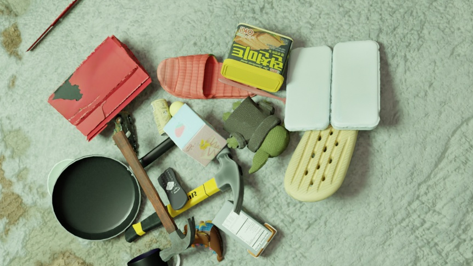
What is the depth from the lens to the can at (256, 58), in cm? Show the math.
Edge pixels: (224, 60), (284, 79)
True size across the view ≈ 13.6 cm
Size in the image = √((284 - 224)² + (79 - 60)²) = 63 px
Focal length ≈ 500 px
Distance from the camera = focal length × true size / size in the image = 500 × 13.6 / 63 = 107.9 cm
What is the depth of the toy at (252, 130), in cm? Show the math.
Edge pixels: (235, 102), (274, 157)
True size across the view ≈ 14.6 cm
Size in the image = √((274 - 235)² + (157 - 102)²) = 67 px
Distance from the camera = focal length × true size / size in the image = 500 × 14.6 / 67 = 109.0 cm
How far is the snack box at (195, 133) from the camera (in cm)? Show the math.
Edge pixels: (170, 106), (221, 150)
True size across the view ≈ 14.9 cm
Size in the image = √((221 - 170)² + (150 - 106)²) = 67 px
Distance from the camera = focal length × true size / size in the image = 500 × 14.9 / 67 = 111.2 cm
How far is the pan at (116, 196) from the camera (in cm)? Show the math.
Edge pixels: (61, 171), (174, 145)
True size across the view ≈ 27.0 cm
Size in the image = √((174 - 61)² + (171 - 145)²) = 116 px
Distance from the camera = focal length × true size / size in the image = 500 × 27.0 / 116 = 116.4 cm
